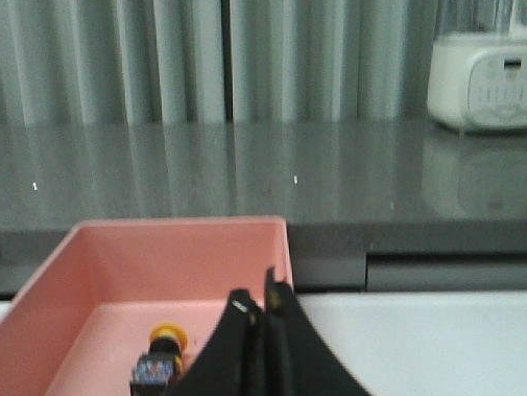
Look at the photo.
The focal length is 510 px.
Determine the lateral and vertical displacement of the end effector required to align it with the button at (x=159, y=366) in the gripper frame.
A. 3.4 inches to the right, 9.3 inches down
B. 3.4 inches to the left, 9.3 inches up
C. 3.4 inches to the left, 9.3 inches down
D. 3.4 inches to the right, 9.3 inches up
C
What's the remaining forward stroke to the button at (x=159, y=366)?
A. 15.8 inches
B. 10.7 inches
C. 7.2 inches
B
